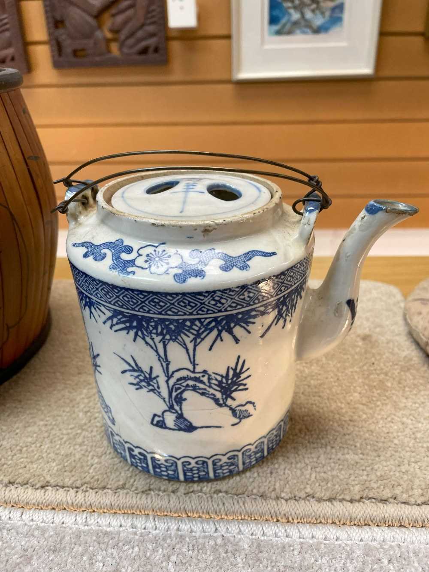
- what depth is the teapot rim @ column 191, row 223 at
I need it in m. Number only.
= 0.347
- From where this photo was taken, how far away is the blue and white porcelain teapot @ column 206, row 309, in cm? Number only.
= 34.7
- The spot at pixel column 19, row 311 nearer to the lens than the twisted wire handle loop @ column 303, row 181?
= no
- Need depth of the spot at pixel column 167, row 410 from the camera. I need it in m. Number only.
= 0.380
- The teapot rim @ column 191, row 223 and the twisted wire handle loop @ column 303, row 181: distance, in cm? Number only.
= 6.8
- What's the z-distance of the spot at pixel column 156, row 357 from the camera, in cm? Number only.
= 36.2
